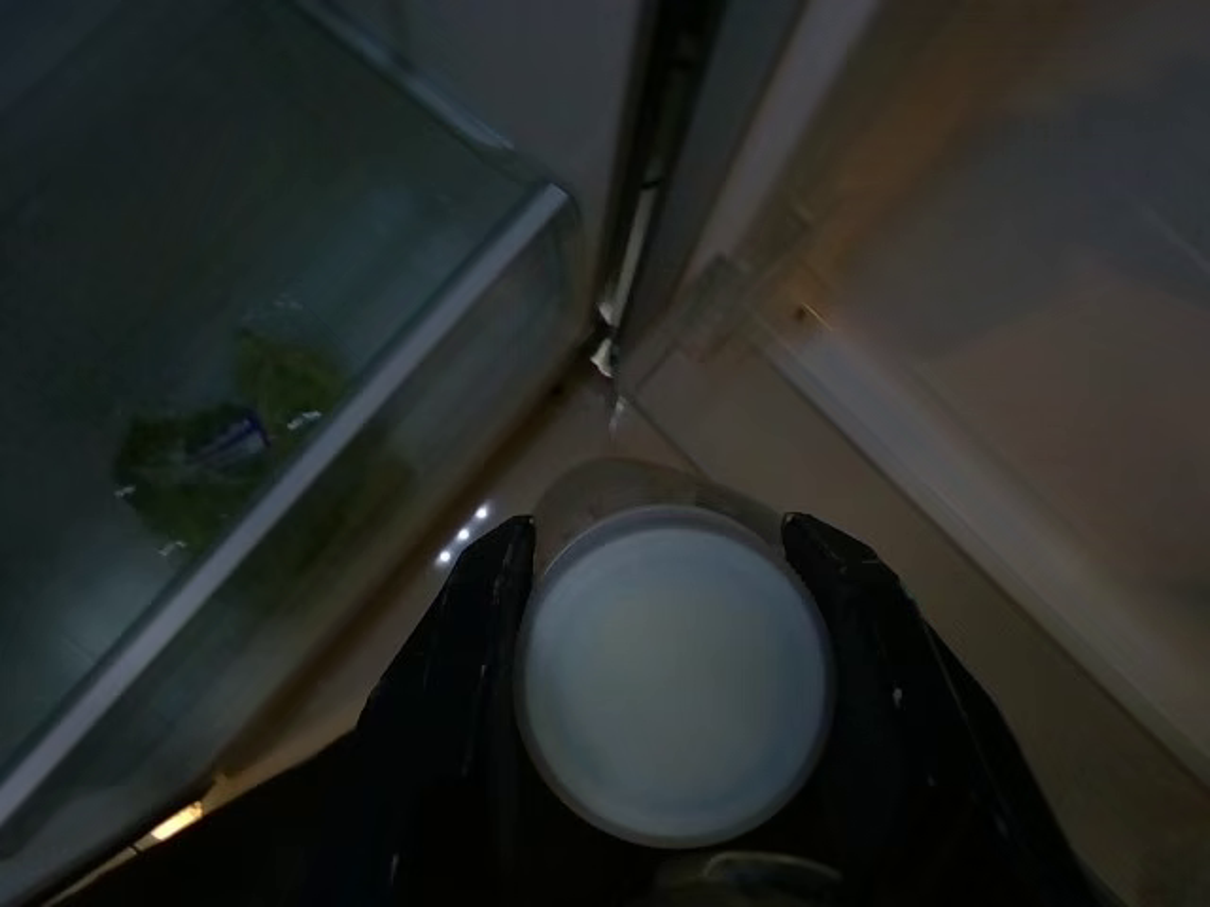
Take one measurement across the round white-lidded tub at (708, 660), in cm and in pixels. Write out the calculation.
Actual size ≈ 3.6 cm
Edges: (518, 638), (835, 675)
Apparent size = √((835 - 518)² + (675 - 638)²) = 319 px
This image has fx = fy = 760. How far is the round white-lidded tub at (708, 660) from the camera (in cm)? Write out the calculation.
Distance from the camera = focal length × actual size / apparent size = 760 × 3.6 / 319 = 8.6 cm
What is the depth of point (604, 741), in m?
0.084
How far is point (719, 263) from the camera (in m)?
0.312
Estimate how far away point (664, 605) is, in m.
0.087
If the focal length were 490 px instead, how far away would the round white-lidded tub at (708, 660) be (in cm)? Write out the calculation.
Distance from the camera = focal length × actual size / apparent size = 490 × 3.6 / 319 = 5.5 cm
